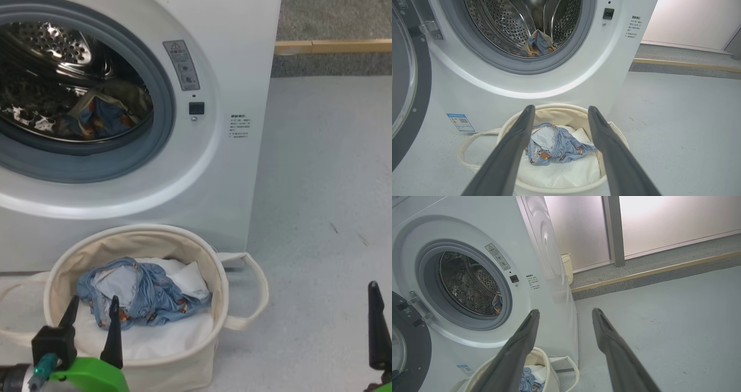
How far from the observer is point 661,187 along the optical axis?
0.47 meters

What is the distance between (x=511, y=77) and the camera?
0.40m

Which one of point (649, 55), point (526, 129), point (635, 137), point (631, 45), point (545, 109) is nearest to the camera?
point (526, 129)

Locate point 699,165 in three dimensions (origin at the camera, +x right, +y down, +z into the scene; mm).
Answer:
(581, 305, 539)

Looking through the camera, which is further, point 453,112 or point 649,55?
point 649,55

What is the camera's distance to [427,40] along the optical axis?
297 millimetres

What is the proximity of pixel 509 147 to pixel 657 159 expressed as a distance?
2.249ft

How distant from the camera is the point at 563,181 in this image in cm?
33.9

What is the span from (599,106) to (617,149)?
42.2 cm

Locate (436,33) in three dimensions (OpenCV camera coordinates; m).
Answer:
(-0.305, -0.146, 0.299)

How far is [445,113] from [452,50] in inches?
10.25

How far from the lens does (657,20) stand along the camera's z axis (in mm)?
1238

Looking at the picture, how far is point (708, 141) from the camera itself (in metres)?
0.64

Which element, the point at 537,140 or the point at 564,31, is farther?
the point at 564,31

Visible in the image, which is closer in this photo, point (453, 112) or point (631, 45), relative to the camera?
point (631, 45)

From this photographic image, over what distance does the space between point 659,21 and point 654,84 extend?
71.7 cm

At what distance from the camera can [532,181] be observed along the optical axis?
34.5 centimetres

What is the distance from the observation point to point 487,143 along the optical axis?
534mm

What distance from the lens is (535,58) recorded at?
0.40 metres

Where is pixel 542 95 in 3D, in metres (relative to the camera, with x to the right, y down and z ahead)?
(-0.076, 0.002, 0.435)

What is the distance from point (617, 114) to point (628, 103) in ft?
0.47

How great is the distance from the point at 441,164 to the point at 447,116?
177 millimetres

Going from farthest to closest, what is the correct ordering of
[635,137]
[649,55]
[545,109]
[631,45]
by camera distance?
[649,55] → [635,137] → [545,109] → [631,45]
